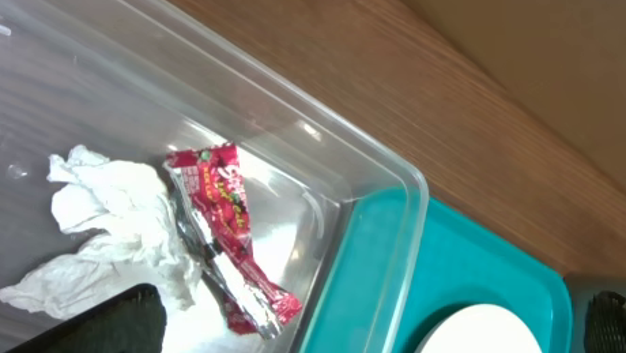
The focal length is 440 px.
Does the end effector need a leftward or rightward shift to align with the crumpled white napkin seen at (110, 226)? Tell me briefly. Should be left.
Is the target, the red-and-white wrapper seen at (226, 233), left or right of where the fingers are? Tell me briefly. Left, as far as I can tell.
How much approach distance remains between the fingertips and the red-and-white wrapper seen at (226, 233), in mm? Tell me briefly. Something like 160 mm.
How far must I push the gripper forward so the fingertips line up with the crumpled white napkin seen at (110, 226), in mm? Tell me briefly. 149 mm.
